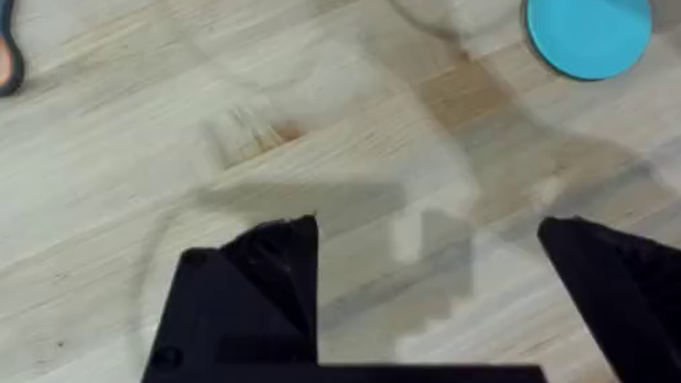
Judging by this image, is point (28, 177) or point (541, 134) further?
point (541, 134)

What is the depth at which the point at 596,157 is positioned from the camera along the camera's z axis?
0.450 metres

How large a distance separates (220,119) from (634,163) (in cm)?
37.0

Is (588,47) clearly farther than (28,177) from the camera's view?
Yes

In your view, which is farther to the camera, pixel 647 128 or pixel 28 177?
pixel 647 128

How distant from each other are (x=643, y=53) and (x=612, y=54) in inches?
1.42

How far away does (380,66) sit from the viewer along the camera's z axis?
434 mm

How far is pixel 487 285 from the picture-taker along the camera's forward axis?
431 mm

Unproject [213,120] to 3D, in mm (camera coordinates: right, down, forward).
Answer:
(-108, -60, 415)

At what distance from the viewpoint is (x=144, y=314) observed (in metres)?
0.398

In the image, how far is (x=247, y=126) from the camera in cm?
41.8

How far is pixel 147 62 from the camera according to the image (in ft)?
1.354

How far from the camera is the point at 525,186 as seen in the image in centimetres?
44.1

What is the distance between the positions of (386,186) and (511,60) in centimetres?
16.2

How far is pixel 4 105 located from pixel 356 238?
315 mm

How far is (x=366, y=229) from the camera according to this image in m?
0.423

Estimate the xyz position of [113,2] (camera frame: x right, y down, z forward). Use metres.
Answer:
(-0.194, -0.162, 0.413)

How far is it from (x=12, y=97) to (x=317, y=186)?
0.265 metres

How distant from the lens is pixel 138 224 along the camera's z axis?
0.402 metres

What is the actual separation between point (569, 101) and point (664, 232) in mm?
144

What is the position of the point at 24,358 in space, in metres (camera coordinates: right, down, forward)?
(-0.255, 0.134, 0.385)
